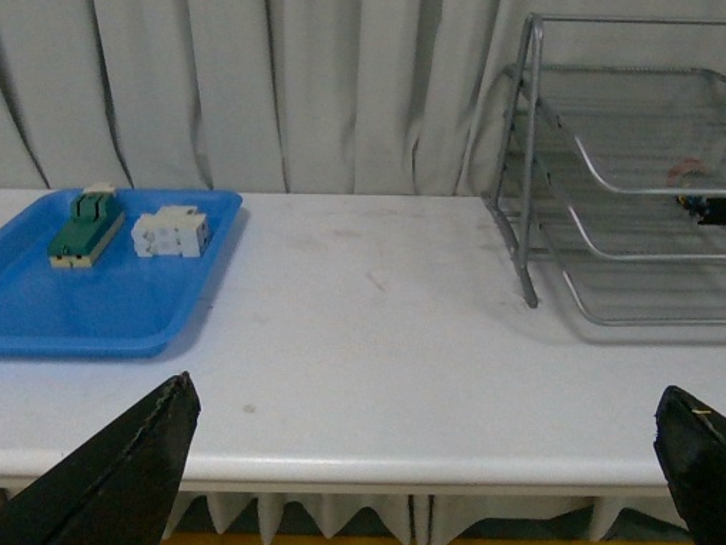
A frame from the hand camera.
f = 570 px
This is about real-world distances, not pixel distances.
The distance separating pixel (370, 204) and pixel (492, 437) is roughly 17 inches.
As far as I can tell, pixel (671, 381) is 19 inches from the camera.
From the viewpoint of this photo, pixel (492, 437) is 17 inches away.
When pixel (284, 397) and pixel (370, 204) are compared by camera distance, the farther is pixel (370, 204).
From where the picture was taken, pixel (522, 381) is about 19 inches away.
